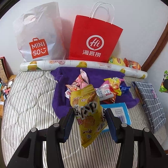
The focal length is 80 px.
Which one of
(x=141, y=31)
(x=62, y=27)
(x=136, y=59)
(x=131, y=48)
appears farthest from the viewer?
(x=136, y=59)

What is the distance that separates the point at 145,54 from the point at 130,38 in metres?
0.255

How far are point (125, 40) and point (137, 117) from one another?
50.0 centimetres

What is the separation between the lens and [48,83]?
0.330 m

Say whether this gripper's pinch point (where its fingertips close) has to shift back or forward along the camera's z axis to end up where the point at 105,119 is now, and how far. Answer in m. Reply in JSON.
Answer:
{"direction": "back", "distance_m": 0.030}

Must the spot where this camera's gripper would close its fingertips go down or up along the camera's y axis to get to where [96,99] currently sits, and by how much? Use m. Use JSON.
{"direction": "up", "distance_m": 0.027}

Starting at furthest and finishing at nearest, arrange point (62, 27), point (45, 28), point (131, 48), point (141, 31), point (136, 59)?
point (136, 59), point (131, 48), point (141, 31), point (62, 27), point (45, 28)

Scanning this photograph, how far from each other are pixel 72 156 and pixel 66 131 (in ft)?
0.632

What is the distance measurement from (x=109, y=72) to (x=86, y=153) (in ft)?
1.294

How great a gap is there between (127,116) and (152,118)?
21.2 centimetres

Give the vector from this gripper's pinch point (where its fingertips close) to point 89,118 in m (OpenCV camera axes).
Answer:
(-0.003, -0.005, -0.042)

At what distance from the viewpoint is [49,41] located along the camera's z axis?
28.3 centimetres

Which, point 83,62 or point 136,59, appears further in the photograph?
point 136,59

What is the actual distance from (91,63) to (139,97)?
338 millimetres

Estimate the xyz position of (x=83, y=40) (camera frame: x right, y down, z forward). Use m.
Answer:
(-0.008, -0.204, 0.336)

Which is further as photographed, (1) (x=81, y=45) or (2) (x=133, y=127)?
(1) (x=81, y=45)

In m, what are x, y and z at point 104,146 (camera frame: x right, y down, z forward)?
(0.065, 0.210, 0.200)

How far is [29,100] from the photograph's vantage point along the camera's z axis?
25.9 cm

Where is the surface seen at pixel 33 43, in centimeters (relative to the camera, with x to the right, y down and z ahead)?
(-23.3, -18.7, 27.3)

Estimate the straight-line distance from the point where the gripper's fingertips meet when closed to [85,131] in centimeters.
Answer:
4.4

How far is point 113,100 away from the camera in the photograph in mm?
309

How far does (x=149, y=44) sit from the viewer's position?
1.443 feet

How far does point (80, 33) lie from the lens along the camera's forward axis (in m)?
0.304

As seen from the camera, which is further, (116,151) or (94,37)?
(94,37)

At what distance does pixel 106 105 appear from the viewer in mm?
243

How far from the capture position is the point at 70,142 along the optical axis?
0.196 meters

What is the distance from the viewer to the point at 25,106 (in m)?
0.237
